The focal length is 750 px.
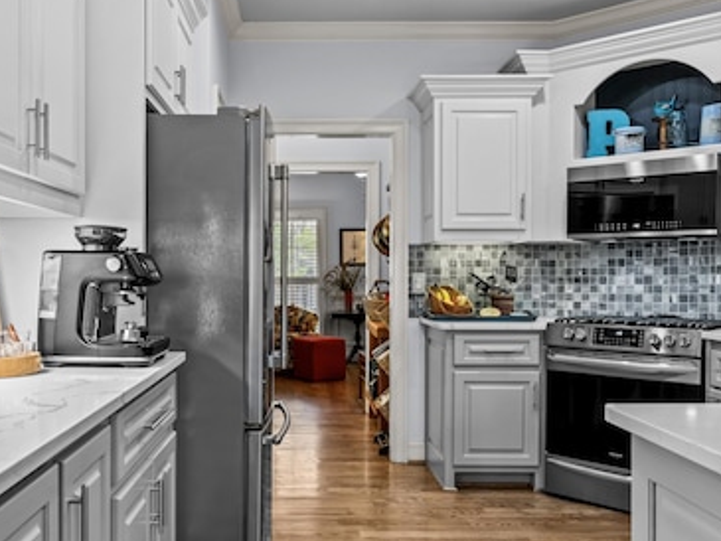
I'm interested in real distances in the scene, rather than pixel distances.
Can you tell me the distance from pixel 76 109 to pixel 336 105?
2628 mm

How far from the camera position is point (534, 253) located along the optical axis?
15.7 feet

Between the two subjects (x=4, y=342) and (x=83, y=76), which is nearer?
(x=4, y=342)

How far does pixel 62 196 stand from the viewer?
230 centimetres

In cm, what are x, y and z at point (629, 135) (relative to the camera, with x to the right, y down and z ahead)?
(145, -73, 424)

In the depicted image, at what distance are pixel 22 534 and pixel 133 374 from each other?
874 mm

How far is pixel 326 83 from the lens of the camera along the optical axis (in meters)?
4.78

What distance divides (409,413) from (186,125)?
2.75 meters

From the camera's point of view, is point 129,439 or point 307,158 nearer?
point 129,439

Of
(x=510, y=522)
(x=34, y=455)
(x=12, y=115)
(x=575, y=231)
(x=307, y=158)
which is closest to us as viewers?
(x=34, y=455)

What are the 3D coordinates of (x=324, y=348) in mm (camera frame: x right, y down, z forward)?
(-418, 900, 8535)

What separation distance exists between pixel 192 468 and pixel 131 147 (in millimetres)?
1135

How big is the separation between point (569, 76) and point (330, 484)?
8.75 ft

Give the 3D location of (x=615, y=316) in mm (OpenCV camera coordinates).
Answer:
(1479, 276, 4517)

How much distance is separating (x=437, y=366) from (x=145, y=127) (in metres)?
2.51

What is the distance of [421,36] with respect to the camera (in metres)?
4.82

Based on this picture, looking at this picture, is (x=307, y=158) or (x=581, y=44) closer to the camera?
(x=581, y=44)

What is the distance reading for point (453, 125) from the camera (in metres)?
4.41

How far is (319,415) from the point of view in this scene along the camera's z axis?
6325 mm

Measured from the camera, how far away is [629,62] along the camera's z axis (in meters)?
4.20

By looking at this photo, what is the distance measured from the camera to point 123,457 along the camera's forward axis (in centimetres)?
177

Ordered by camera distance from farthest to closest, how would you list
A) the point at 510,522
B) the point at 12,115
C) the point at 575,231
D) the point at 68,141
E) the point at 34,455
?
the point at 575,231, the point at 510,522, the point at 68,141, the point at 12,115, the point at 34,455

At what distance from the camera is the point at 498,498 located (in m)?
4.02
